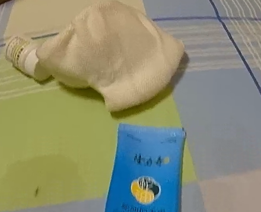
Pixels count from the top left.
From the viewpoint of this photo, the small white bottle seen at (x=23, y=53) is 23.2 cm away.
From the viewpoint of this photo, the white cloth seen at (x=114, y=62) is 20.6 cm away.
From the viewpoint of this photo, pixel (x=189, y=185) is 18.3 cm away.
